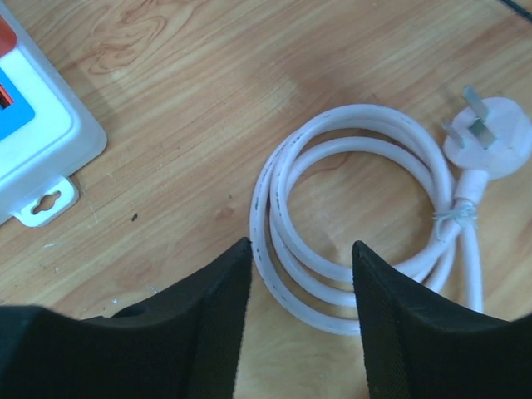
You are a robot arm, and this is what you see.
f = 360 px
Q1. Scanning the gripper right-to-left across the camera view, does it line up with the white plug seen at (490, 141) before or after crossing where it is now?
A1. Before.

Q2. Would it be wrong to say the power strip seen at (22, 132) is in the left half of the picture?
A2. No.

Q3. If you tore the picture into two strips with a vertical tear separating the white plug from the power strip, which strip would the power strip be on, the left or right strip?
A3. Left.

